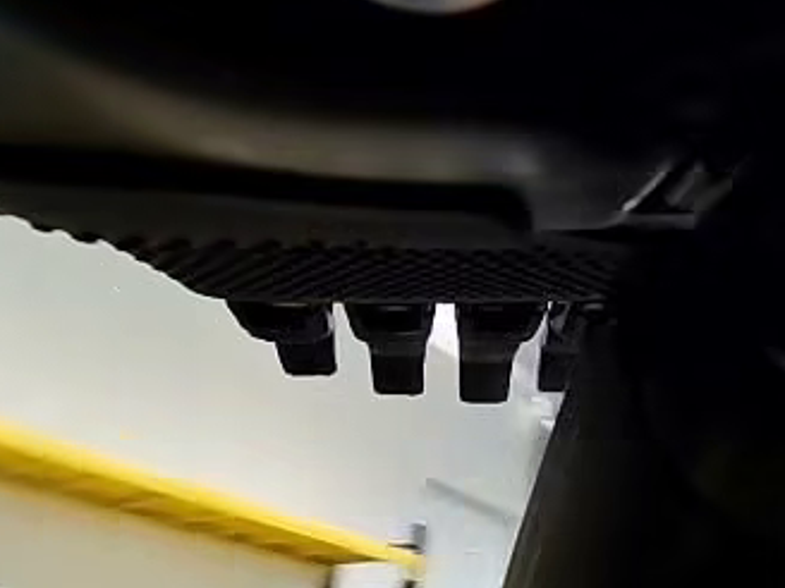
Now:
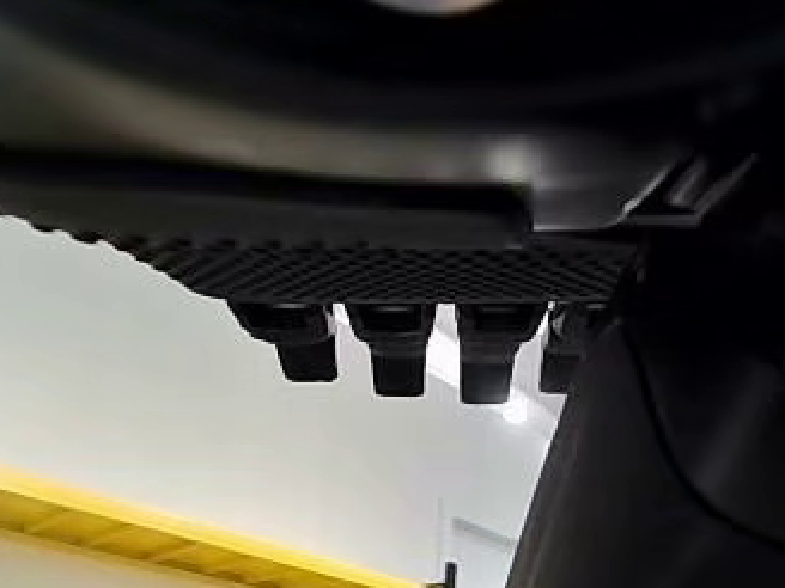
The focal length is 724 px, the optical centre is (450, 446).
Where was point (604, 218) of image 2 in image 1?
on the gripper
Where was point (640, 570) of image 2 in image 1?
on the gripper
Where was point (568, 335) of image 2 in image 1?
on the gripper
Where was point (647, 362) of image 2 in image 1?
on the gripper
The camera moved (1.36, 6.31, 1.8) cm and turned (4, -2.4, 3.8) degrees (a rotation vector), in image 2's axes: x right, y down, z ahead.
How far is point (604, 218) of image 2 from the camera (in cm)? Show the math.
In image 1: it moves with the camera, so can't triangulate
Depth ≈ 7.1 cm
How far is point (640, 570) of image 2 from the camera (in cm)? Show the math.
In image 1: it moves with the camera, so can't triangulate
Depth ≈ 7.6 cm
